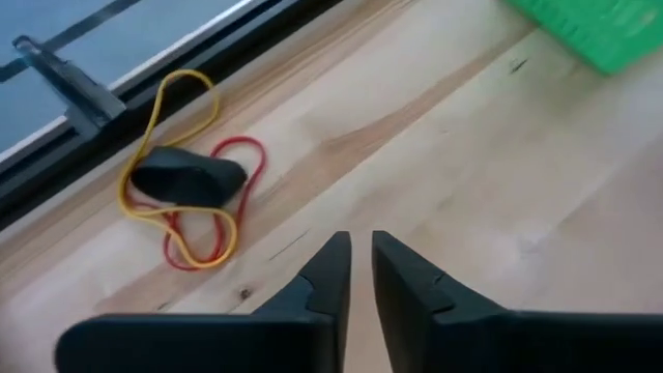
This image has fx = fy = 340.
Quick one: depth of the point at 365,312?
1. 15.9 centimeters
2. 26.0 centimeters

1. 15.9 centimeters

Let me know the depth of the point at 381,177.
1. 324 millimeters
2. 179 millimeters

2. 179 millimeters

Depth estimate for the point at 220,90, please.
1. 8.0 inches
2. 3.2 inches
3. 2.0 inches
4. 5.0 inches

1. 8.0 inches

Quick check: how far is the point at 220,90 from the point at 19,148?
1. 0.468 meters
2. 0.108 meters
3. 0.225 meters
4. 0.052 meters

2. 0.108 meters

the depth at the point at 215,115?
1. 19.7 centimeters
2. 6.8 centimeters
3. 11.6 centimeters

1. 19.7 centimeters

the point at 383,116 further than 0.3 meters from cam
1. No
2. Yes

1. No

